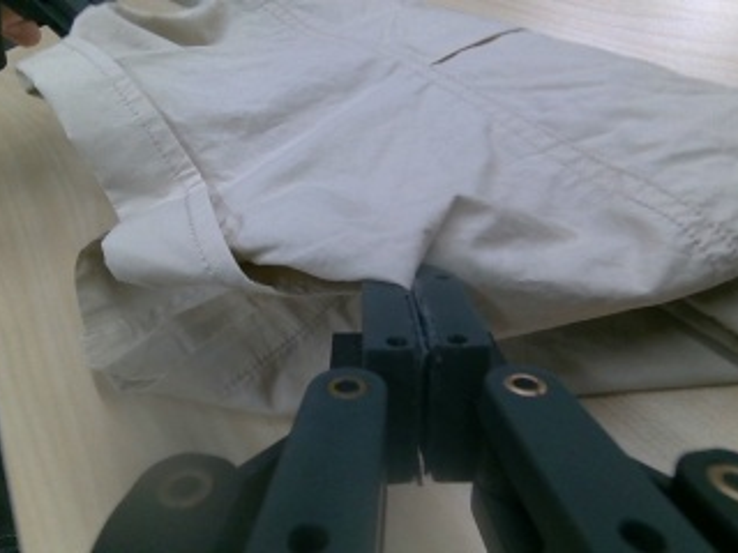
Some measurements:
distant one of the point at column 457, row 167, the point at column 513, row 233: point at column 457, row 167
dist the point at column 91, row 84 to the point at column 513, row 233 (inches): 5.9
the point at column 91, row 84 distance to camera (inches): 6.7
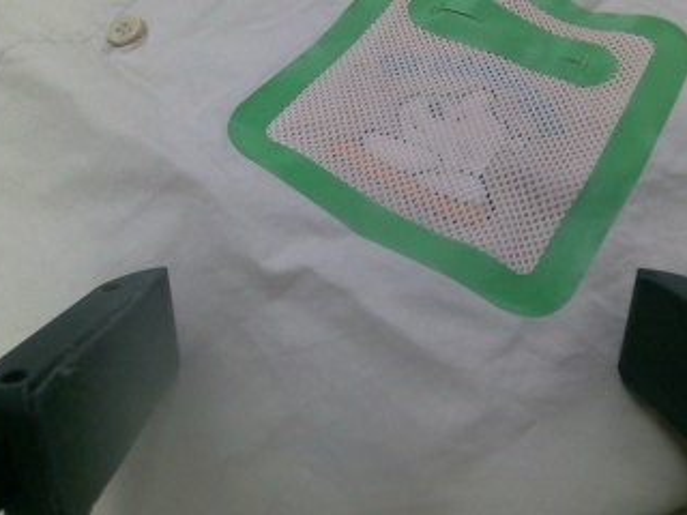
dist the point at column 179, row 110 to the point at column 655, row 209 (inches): 4.6
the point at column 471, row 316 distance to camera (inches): 3.7
